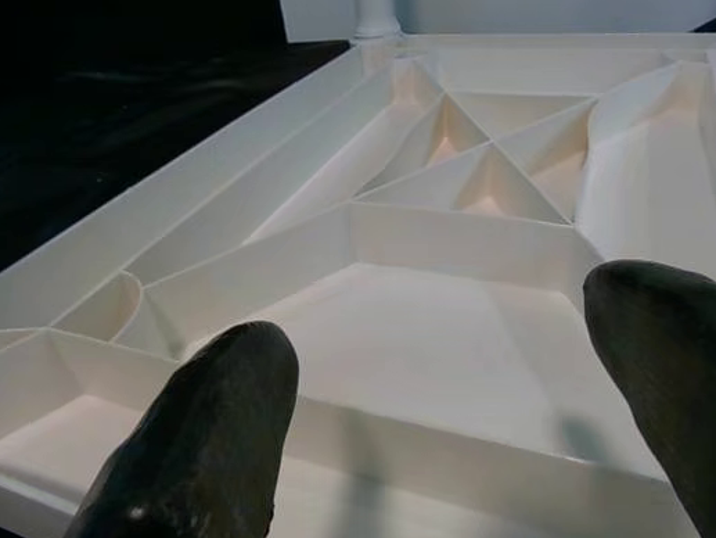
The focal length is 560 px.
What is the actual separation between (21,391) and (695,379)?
0.636ft

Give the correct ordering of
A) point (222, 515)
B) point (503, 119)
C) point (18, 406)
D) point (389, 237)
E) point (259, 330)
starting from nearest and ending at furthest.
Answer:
point (222, 515)
point (259, 330)
point (18, 406)
point (389, 237)
point (503, 119)

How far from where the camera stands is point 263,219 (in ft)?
1.05

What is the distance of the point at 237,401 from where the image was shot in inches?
3.05

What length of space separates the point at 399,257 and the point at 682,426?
197 millimetres

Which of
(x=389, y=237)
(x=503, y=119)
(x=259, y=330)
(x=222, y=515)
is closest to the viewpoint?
(x=222, y=515)

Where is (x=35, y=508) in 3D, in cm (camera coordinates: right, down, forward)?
(-7.8, 5.8, 14.2)

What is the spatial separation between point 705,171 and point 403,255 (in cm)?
18.2

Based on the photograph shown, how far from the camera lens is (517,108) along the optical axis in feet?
1.21

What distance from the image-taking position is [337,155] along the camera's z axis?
395mm

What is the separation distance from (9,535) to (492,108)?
337 millimetres

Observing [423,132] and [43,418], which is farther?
[423,132]

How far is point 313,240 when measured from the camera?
0.848 ft

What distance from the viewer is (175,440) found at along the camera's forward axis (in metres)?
0.07

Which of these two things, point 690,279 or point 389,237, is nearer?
point 690,279

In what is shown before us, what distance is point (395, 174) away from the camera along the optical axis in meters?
0.32

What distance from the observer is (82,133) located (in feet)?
1.79

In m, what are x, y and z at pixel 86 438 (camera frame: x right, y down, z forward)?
(-0.086, 0.054, 0.185)

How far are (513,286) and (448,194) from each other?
0.08m

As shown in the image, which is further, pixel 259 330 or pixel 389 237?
pixel 389 237

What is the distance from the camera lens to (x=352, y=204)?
264 millimetres

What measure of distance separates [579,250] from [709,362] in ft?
0.53

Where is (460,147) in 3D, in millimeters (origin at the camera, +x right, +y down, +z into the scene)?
(66, -78, 358)
